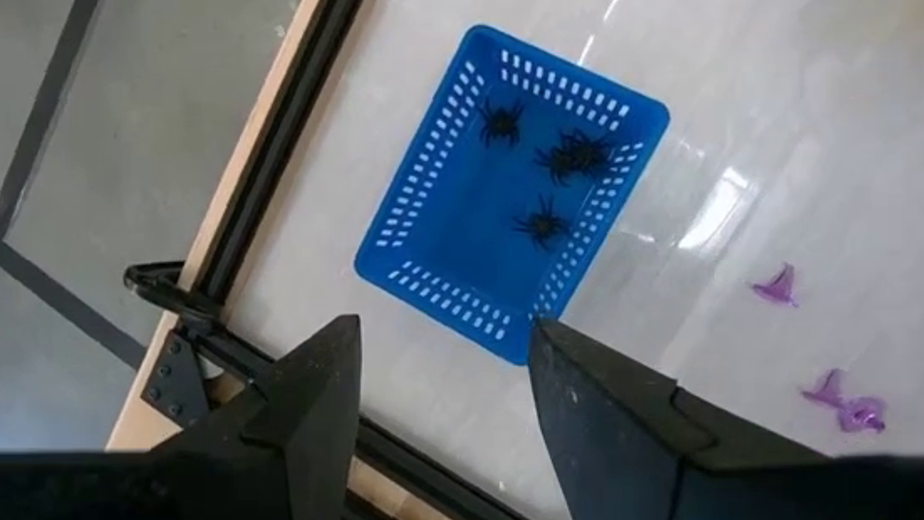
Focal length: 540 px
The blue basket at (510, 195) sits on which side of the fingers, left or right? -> right
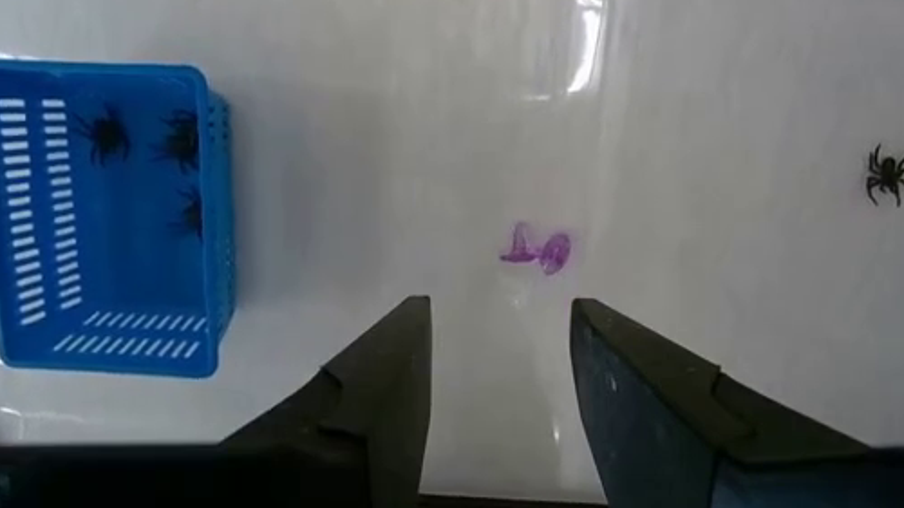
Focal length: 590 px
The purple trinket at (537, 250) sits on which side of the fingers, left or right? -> right
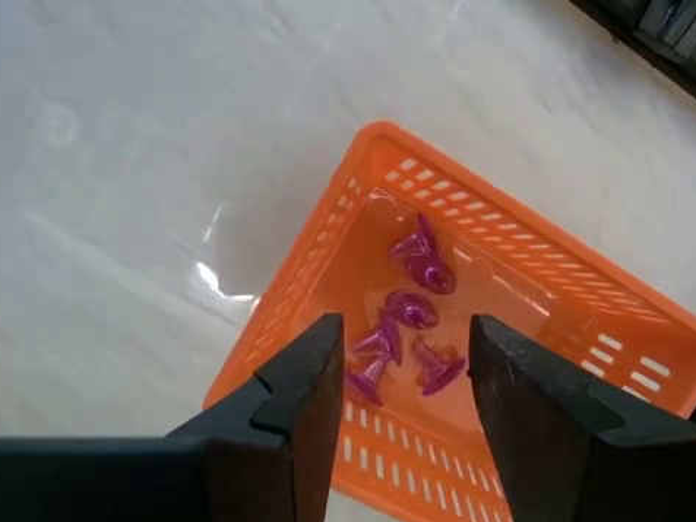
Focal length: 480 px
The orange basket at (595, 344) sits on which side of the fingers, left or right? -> right
